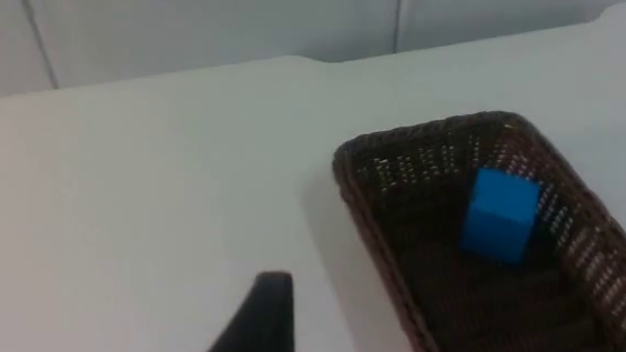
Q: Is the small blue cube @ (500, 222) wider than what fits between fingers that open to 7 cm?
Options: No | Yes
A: No
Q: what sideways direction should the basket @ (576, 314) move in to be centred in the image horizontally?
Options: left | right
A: left
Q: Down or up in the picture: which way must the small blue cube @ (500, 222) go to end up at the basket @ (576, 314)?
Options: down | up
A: down
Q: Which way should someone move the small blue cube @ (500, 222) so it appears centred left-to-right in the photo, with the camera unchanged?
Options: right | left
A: left
